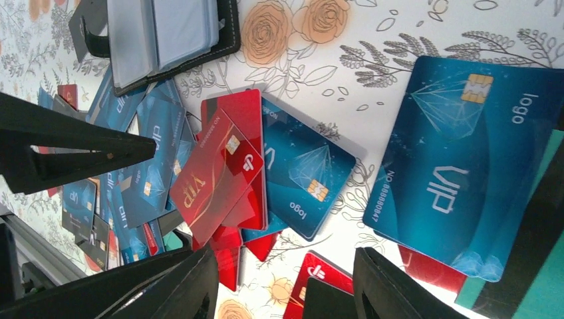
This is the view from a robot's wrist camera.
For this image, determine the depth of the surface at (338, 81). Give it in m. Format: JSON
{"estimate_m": 0.152}
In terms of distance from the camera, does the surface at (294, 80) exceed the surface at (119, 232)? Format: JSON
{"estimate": false}
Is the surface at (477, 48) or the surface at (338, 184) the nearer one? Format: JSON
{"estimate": "surface at (477, 48)"}
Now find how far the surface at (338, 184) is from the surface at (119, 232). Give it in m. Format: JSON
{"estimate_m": 0.239}
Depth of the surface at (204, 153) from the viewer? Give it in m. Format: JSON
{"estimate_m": 0.200}
